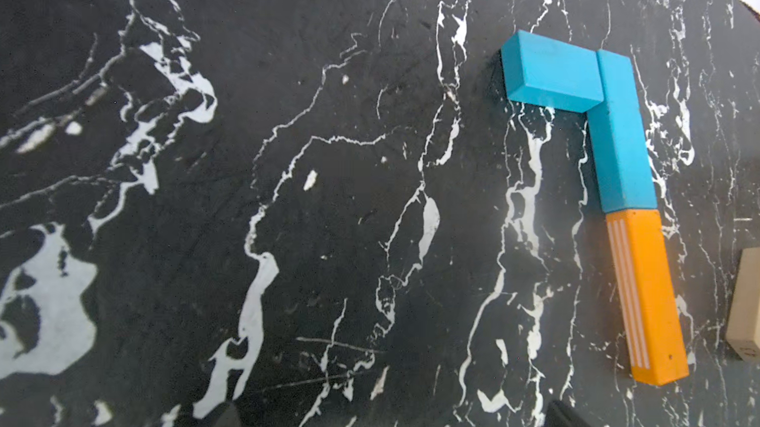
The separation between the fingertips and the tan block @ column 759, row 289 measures 282 mm.
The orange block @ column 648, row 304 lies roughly 161 mm from the fingertips.
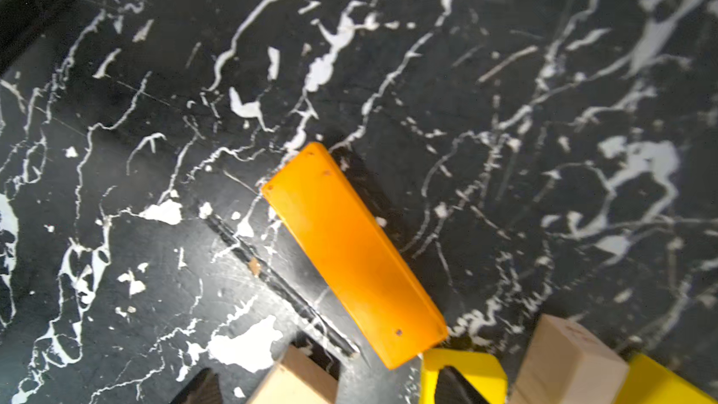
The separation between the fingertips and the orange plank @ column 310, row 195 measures 60 mm.
